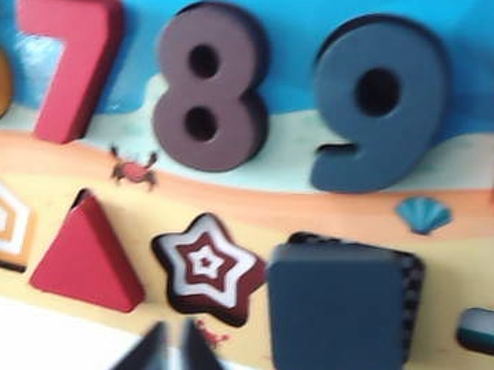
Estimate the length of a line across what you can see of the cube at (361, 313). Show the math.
Real size ~ 3.7 cm
Edge pixels: (268, 300), (414, 321)
Size in pixels = sqrt((414 - 268)**2 + (321 - 300)**2) = 148 px
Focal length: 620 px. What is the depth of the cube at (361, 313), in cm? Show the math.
Distance from the camera = focal length * real size / size in pixels = 620 * 3.7 / 148 = 15.5 cm
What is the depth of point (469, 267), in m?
0.145
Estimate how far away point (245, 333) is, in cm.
17.6
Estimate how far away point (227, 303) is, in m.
0.178
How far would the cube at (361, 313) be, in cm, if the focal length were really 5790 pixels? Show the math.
Distance from the camera = focal length * real size / size in pixels = 5790 * 3.7 / 148 = 144.8 cm
